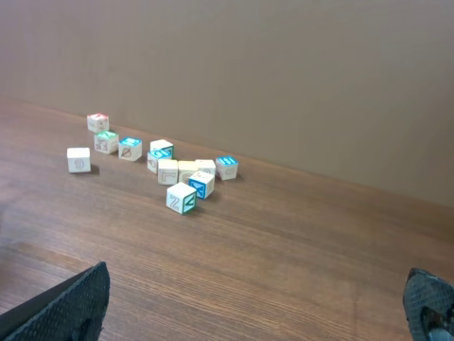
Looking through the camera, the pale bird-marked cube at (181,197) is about 41.9 centimetres away.
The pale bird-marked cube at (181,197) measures 4.1 centimetres across.
